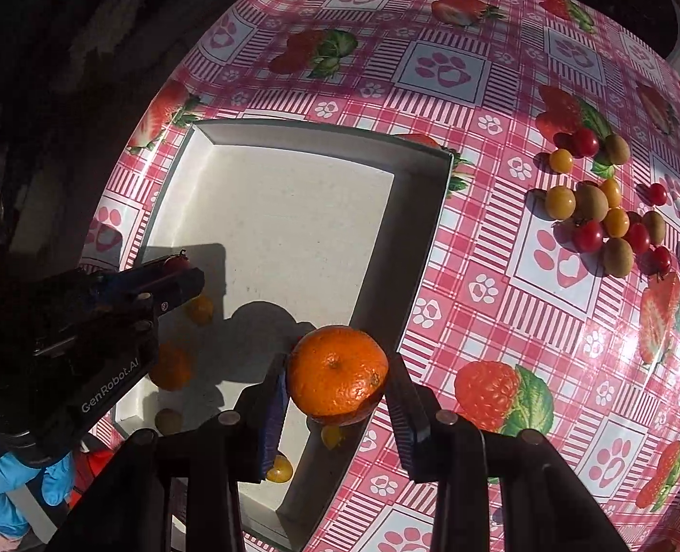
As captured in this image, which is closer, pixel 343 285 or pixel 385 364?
pixel 385 364

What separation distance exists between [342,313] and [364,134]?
0.381 feet

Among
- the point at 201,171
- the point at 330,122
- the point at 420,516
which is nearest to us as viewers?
the point at 420,516

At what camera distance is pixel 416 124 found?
0.652 ft

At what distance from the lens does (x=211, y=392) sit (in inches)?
8.09

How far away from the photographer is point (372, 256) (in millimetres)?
191

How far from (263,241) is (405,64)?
0.197 m

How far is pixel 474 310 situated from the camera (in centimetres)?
17.3

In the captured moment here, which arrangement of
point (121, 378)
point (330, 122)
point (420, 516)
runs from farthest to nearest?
point (330, 122)
point (420, 516)
point (121, 378)

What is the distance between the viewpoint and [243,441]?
0.222 ft

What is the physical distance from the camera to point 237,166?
229 mm

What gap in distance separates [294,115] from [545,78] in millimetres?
235

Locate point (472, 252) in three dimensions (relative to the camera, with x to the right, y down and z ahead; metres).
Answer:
(0.086, -0.016, 0.179)

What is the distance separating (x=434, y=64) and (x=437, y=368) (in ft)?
0.809

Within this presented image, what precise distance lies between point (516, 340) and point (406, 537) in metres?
0.170

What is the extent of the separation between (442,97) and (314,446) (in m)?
0.282

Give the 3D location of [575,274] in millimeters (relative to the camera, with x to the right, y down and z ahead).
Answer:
(163, -3, 158)

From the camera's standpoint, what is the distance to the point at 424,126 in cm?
19.7

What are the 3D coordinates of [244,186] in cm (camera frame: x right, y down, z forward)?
(-7.7, -7.3, 22.3)

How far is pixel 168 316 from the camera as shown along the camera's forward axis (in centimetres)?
22.6

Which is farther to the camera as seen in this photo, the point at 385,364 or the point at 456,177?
the point at 456,177

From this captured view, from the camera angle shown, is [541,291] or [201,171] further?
[201,171]

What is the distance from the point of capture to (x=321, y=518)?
0.476 ft
